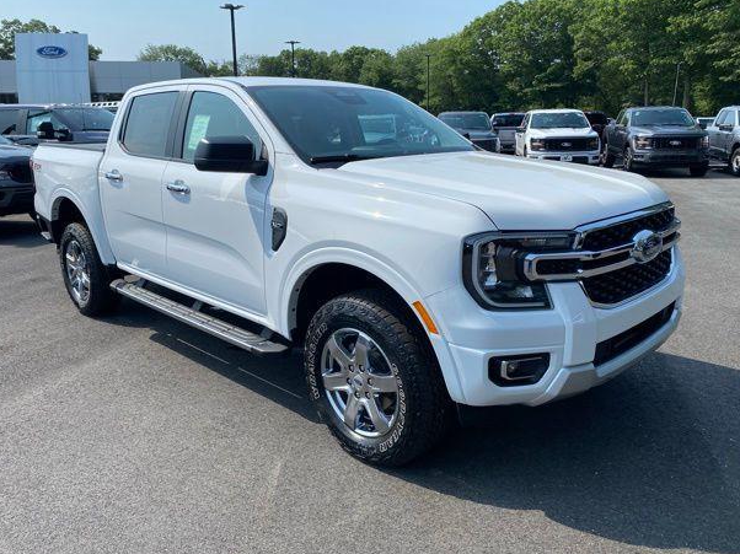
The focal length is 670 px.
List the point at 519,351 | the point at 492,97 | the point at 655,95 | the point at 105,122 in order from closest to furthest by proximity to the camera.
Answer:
the point at 519,351 → the point at 105,122 → the point at 655,95 → the point at 492,97

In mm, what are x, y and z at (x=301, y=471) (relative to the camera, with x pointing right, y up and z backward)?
(-344, -980, -3401)

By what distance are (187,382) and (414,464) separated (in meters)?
1.85

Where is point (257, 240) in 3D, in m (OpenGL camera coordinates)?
(-0.64, 0.21, -3.81)

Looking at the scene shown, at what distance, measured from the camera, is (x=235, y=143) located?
3608 mm

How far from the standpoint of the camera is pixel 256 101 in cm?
404

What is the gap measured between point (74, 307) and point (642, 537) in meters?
5.32

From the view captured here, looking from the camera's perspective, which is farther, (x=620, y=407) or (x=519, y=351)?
(x=620, y=407)

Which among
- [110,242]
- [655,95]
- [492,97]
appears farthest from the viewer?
[492,97]

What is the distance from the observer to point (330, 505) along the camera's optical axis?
3.10 metres

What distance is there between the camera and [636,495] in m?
3.12

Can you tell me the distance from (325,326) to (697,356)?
2898mm

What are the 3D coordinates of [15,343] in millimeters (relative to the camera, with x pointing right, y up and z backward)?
(-2839, -531, -5373)

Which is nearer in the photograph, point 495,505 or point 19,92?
point 495,505

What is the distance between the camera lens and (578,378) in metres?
2.95

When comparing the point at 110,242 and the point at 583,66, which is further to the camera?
the point at 583,66

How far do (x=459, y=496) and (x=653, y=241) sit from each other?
5.16 feet

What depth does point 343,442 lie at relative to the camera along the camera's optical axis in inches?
138

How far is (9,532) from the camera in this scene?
9.58 ft

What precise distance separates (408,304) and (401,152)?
146 cm

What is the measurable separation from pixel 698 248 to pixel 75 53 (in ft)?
170

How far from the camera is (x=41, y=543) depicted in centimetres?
285

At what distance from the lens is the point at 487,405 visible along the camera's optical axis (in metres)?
2.98
